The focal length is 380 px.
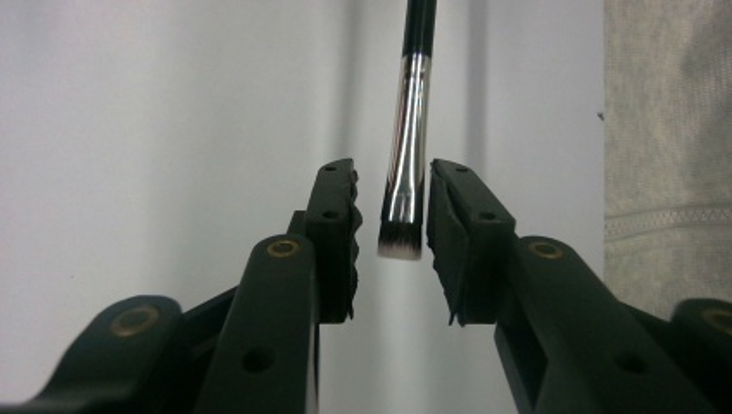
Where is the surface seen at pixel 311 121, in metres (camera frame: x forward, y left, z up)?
(0.163, 0.024, 0.037)

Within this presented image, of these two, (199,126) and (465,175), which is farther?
(199,126)

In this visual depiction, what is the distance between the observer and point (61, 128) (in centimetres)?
16.3

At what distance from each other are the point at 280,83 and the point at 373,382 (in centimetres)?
13.5

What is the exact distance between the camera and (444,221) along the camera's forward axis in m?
0.094

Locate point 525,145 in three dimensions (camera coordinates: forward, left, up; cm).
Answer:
(16.3, -6.9, 2.7)

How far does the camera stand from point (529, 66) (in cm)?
16.4

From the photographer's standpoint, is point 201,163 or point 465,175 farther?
point 201,163

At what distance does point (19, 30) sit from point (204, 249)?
0.128 m

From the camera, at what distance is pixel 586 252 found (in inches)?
6.33

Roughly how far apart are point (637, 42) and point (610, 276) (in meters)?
0.120

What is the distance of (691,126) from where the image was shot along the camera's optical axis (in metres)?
0.185

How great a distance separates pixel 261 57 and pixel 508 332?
5.82 inches

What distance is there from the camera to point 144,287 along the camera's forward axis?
0.525 ft

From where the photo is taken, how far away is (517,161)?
0.162 meters

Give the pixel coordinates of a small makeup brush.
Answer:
[410, 147]

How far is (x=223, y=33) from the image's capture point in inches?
6.50

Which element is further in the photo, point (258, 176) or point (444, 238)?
point (258, 176)
